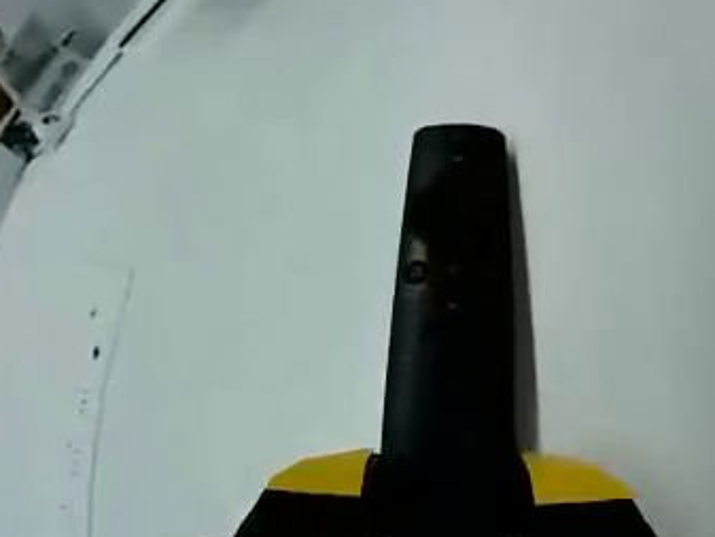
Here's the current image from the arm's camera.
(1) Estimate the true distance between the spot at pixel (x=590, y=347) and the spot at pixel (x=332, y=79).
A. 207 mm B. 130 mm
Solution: A.
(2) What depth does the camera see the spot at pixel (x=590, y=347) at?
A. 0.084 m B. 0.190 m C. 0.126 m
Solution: C.
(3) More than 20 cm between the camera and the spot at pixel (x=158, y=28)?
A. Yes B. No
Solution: A.
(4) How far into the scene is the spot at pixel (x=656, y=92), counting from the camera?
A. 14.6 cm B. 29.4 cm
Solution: A.
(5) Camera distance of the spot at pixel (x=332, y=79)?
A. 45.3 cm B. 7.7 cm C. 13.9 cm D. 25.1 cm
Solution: D.
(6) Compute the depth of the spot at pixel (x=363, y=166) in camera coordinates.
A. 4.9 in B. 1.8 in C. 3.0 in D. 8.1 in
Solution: D.
